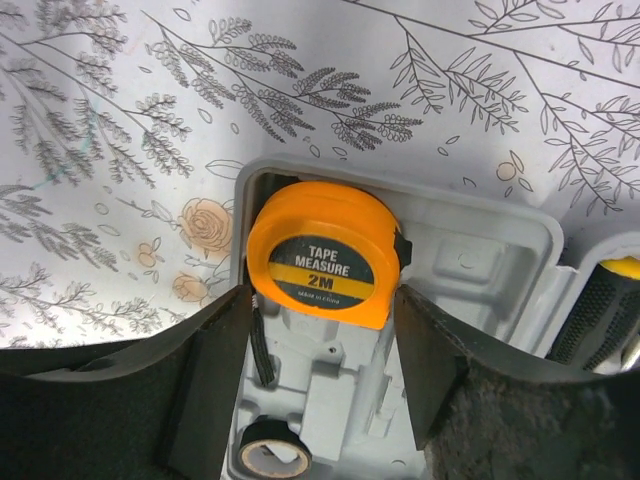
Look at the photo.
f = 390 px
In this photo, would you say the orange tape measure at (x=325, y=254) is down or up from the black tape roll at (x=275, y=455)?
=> up
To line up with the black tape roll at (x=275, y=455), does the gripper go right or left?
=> left
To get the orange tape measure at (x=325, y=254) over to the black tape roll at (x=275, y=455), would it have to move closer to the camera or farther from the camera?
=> farther
